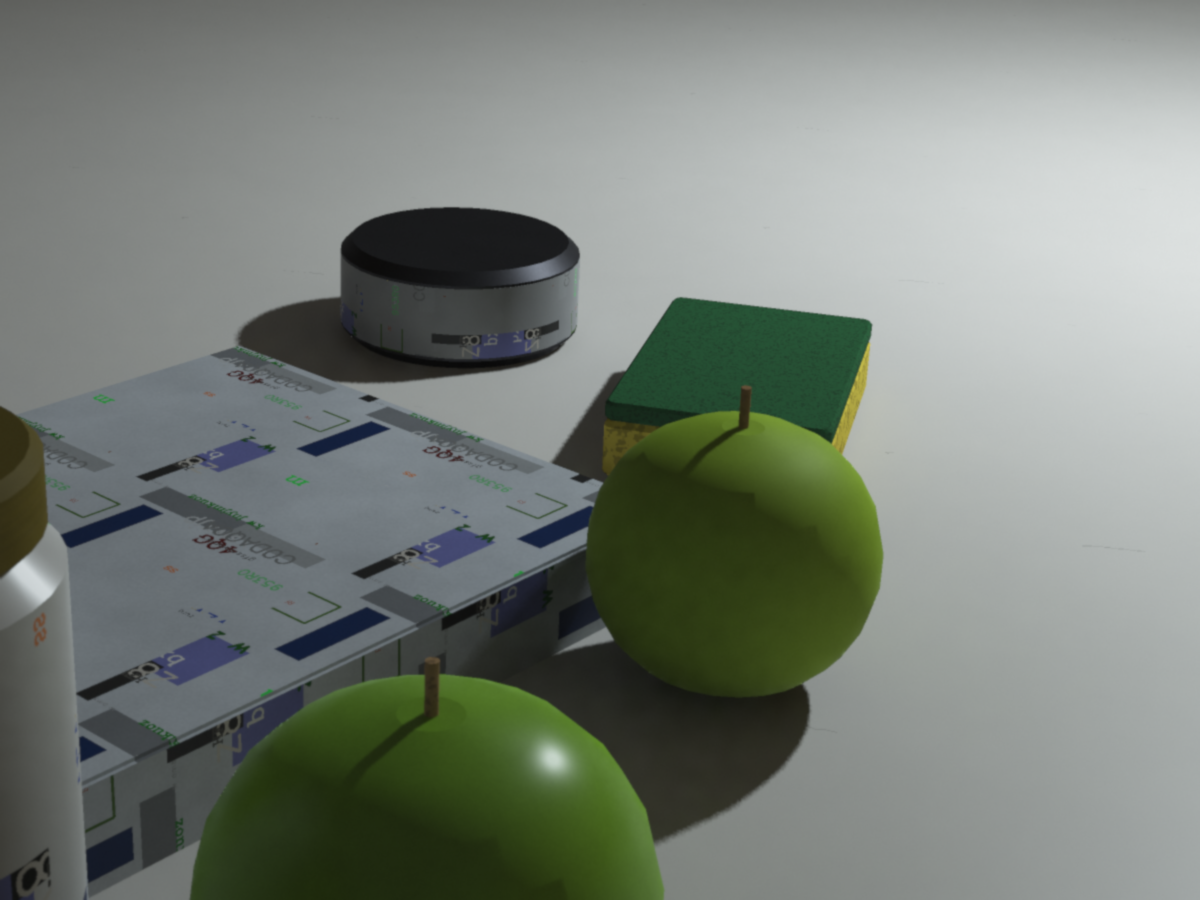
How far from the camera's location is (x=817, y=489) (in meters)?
0.486

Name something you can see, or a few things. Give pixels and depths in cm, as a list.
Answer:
- can (459, 287): 70.2 cm

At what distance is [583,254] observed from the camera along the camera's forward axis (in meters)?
0.843

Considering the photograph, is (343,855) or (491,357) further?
(491,357)

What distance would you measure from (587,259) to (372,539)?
1.086 feet

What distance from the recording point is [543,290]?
715mm

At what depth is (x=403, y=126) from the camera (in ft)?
3.353

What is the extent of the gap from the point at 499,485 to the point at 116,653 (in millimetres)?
130

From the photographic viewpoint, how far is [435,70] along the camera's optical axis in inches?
44.82

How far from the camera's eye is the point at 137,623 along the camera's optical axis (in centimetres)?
47.9

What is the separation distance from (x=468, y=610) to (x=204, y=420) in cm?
13.4

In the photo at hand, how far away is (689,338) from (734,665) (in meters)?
0.213

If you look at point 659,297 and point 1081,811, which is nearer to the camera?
point 1081,811

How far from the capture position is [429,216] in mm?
761

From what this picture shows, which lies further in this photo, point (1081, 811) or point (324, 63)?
point (324, 63)

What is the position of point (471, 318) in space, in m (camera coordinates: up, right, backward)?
(0.045, -0.044, -0.706)

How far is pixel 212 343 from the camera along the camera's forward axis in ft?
2.392

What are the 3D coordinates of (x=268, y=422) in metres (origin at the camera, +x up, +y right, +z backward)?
(0.008, -0.095, -0.594)
